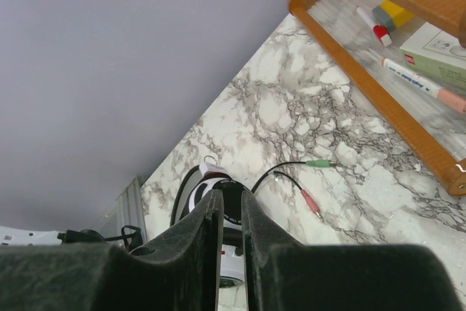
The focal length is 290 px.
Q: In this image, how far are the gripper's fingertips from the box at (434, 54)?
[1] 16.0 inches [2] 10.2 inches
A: [2] 10.2 inches
